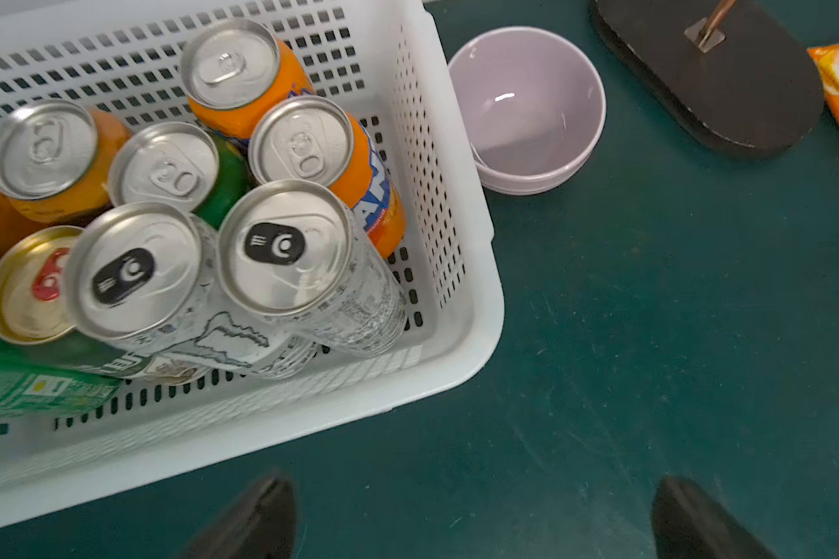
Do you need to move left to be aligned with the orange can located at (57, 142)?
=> yes
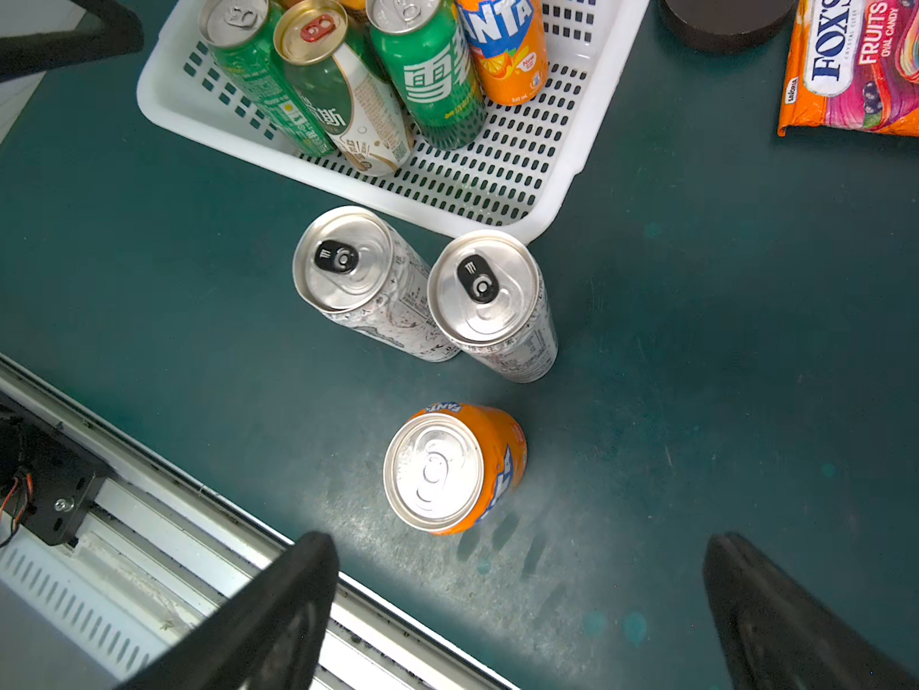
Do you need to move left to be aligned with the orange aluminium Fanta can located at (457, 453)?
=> yes
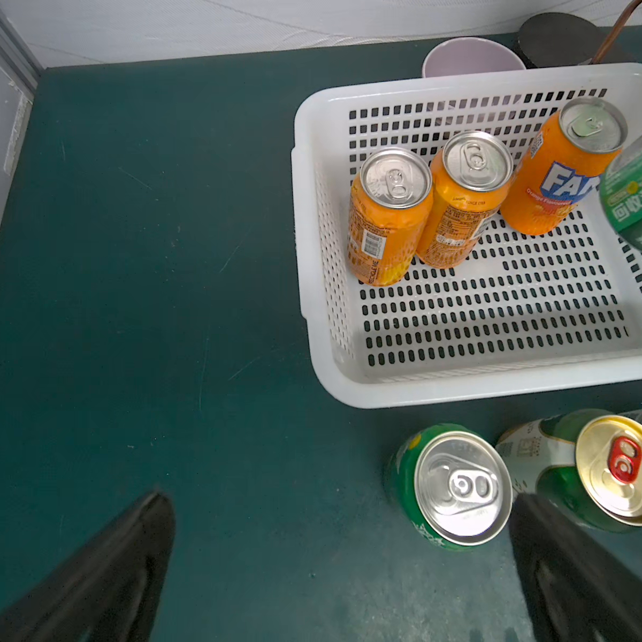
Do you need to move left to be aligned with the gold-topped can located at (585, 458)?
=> no
